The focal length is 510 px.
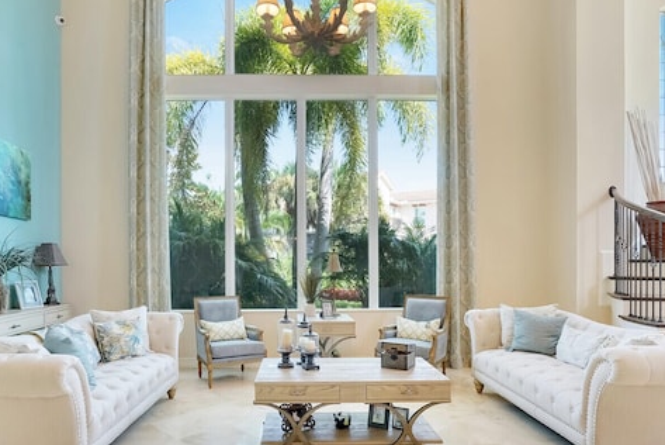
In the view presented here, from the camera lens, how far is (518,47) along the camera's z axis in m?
6.72

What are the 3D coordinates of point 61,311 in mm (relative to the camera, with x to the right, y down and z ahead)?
(-3025, 994, 5421)

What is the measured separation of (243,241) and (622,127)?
4628mm

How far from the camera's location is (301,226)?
21.1 ft

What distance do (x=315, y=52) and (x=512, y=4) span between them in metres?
2.55

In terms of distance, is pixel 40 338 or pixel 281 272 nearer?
pixel 40 338

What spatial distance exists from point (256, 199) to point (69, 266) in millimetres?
2448

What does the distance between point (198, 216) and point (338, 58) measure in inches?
105

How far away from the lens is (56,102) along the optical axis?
6.05 m

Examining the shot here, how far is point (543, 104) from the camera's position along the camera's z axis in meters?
6.71

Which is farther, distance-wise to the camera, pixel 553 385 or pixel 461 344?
pixel 461 344

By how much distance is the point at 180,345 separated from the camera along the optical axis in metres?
6.10

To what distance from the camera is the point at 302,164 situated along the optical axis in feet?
21.3

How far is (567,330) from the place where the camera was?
4546mm

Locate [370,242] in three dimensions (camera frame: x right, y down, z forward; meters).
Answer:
(0.48, 0.27, 6.59)

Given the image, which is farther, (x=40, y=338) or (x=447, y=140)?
(x=447, y=140)

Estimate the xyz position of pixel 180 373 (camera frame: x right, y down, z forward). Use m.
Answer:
(-1.76, 1.75, 5.68)

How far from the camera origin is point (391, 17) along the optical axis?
681 cm

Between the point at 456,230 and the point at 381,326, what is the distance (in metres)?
1.50

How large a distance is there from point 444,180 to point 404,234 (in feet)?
2.78

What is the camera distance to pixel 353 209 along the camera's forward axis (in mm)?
6589
